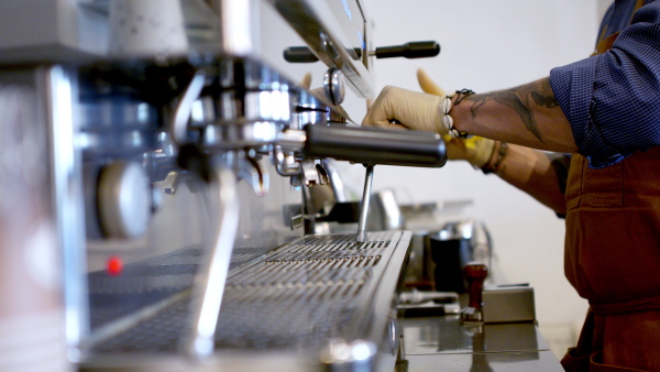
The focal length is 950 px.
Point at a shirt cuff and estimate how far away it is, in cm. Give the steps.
Pixel: (580, 109)
Edges: (568, 65), (601, 167)
Apparent size = sqrt((601 - 568)**2 + (167 - 65)**2) = 107 px
Real size ~ 13.6 cm
Distance = focal length * real size / apparent size = 950 * 13.6 / 107 = 120.7 cm
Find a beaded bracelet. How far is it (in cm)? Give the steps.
Pixel: (448, 109)
Edges: (451, 135), (457, 90)
Apparent size = sqrt((457 - 451)**2 + (135 - 90)**2) = 45 px
Real size ~ 6.3 cm
Distance = focal length * real size / apparent size = 950 * 6.3 / 45 = 133.0 cm
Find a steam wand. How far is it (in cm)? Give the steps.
Pixel: (365, 204)
Edges: (359, 243), (371, 164)
Apparent size = sqrt((371 - 359)**2 + (243 - 164)**2) = 80 px
Real size ~ 10.3 cm
Distance = focal length * real size / apparent size = 950 * 10.3 / 80 = 122.3 cm
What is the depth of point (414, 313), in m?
1.68
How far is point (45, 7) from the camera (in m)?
0.80
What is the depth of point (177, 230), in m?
0.98
